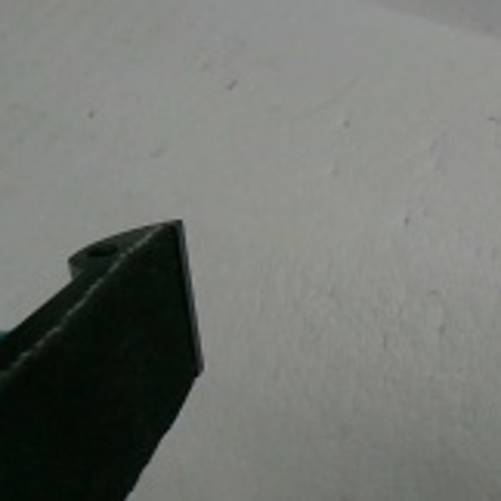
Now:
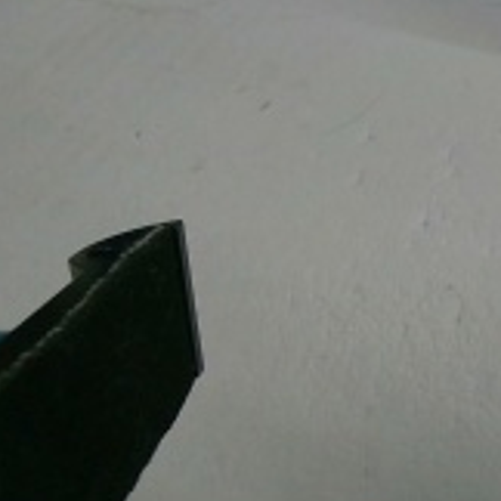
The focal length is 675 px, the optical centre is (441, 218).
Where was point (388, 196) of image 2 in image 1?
[366, 190]
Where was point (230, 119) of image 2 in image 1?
[193, 99]
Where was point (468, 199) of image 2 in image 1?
[452, 195]
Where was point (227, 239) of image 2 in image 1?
[190, 235]
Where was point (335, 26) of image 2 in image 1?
out of view
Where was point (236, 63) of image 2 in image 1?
[200, 37]
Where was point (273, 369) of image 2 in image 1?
[241, 383]
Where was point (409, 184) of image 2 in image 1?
[389, 176]
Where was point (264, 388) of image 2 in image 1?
[231, 404]
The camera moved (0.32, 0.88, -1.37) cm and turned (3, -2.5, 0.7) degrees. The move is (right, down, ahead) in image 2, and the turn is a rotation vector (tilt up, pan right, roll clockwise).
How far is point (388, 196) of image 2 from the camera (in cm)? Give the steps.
Same point in image 1: (366, 190)
Lens distortion: small
Without the rotation = (366, 190) rotated by (-3, 2.5, -0.7) degrees = (396, 226)
Disparity in y = 226 − 196 = 30 px
Pixels from centre = 226 − 218 = 8 px
Depth = (focal length × move down − pixels from centre × move ahead) / disparity = (675 × 0.88 − 8 × (-1.37)) / 30 = (594 − (-10.96)) / 30 = 604.96 / 30 = 20.2 cm
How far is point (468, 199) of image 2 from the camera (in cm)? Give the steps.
Same point in image 1: (452, 195)
Lens distortion: small
Without the rotation = (452, 195) rotated by (-3, 2.5, -0.7) degrees = (481, 230)
Disparity in y = 230 − 199 = 31 px
Pixels from centre = 230 − 218 = 12 px
Depth = (focal length × move down − pixels from centre × move ahead) / disparity = (675 × 0.88 − 12 × (-1.37)) / 31 = (594 − (-16.44)) / 31 = 610.44 / 31 = 19.7 cm
